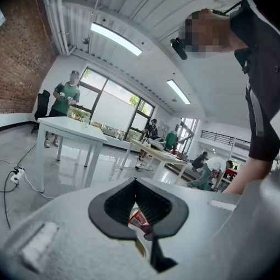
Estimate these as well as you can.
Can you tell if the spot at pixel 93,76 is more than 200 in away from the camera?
No
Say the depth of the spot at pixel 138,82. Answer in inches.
I'd say 116.5 in.
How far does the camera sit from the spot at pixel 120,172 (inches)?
Close to 67.0 in.
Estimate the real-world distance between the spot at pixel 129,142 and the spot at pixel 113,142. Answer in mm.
roughly 764 mm
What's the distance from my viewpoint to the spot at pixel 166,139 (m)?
That's 4.839 m.
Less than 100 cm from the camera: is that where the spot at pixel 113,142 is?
No
